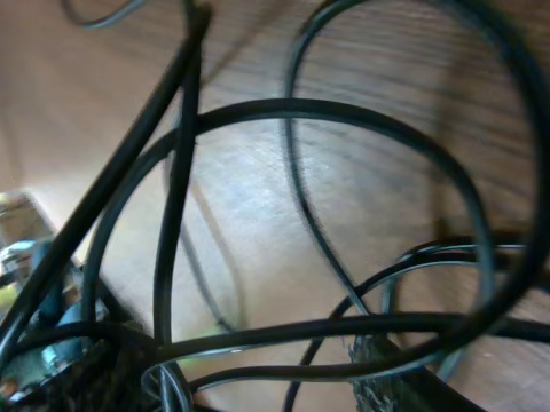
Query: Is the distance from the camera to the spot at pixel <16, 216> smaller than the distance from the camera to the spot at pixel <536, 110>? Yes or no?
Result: No.
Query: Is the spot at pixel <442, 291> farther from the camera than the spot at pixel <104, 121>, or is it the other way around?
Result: spot at pixel <104, 121>
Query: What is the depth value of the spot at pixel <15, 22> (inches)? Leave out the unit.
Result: 14.2
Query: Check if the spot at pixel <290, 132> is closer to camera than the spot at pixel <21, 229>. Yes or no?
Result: Yes.
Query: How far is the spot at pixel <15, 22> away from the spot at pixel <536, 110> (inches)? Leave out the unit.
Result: 17.9
